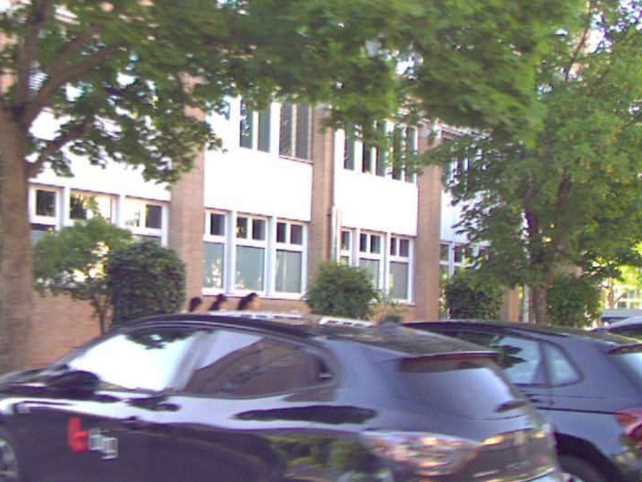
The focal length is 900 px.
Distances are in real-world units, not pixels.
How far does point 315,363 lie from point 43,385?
2.08m

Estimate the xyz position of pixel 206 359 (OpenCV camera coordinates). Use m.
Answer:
(-0.61, 0.61, 4.82)

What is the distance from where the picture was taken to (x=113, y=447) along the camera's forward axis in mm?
5007

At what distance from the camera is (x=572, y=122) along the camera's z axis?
1552 centimetres

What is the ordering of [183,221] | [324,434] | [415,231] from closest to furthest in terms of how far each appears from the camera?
[324,434] → [183,221] → [415,231]

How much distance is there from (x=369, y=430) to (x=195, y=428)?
103 centimetres

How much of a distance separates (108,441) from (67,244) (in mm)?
11220

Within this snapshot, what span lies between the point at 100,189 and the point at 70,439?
15.9 m

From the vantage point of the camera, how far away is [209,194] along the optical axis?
23.3 m

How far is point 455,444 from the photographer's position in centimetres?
418

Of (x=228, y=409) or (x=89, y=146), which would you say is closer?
(x=228, y=409)

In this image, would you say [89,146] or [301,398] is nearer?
[301,398]

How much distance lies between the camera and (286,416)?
4.39 metres

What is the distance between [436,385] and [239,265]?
66.8 ft

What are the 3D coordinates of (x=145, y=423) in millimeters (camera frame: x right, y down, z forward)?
(-963, 969, 4883)

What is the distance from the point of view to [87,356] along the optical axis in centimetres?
542

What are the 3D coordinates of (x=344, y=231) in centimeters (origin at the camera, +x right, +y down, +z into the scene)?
(58, -23, 2641)

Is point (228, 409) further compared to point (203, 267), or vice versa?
point (203, 267)

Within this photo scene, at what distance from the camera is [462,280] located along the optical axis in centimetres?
2328

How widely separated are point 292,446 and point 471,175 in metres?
14.6

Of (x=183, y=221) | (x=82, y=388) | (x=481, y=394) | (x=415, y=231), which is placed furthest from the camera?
(x=415, y=231)

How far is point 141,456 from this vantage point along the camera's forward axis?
4820 mm

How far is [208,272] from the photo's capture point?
23498 mm
